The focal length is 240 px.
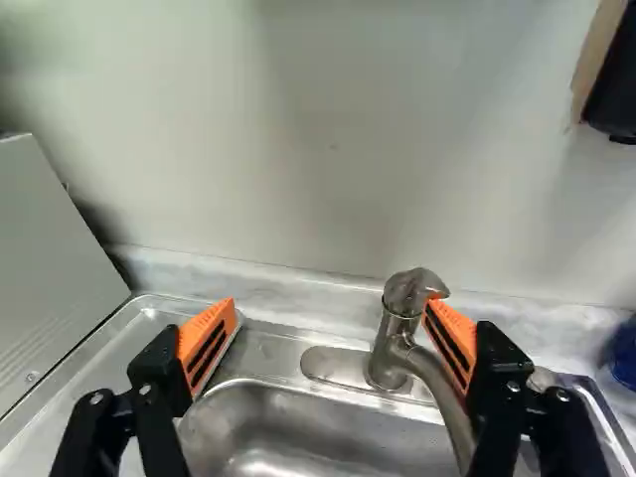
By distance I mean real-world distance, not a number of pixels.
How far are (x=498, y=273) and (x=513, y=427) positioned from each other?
0.318 meters

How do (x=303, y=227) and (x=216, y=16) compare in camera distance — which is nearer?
(x=216, y=16)

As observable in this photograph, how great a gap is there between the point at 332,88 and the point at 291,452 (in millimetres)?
556

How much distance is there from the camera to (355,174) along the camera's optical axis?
0.305 meters

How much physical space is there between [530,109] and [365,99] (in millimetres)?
167

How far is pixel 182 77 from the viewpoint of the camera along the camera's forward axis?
278 mm

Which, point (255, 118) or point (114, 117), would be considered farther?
point (114, 117)

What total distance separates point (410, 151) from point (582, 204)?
0.701ft

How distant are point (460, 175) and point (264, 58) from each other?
0.845 ft

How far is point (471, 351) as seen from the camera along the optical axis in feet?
0.393

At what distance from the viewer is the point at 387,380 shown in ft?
1.044

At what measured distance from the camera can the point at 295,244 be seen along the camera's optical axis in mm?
389

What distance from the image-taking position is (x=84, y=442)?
8.1 cm

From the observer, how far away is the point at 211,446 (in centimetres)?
35.5

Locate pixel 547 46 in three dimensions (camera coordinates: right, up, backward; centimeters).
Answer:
(19.9, 18.4, -20.5)

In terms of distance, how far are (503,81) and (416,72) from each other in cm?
8.4

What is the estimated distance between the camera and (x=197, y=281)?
451 millimetres

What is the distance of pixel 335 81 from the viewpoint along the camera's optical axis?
0.253m

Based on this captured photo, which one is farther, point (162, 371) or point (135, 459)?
point (135, 459)

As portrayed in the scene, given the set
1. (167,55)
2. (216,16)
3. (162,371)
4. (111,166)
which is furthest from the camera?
(111,166)

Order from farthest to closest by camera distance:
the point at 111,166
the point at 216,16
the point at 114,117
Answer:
the point at 111,166 → the point at 114,117 → the point at 216,16

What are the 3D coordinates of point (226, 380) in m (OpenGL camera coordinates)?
(-0.154, -0.199, -0.355)

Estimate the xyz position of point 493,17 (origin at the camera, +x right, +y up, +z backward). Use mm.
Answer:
(147, 205, -202)
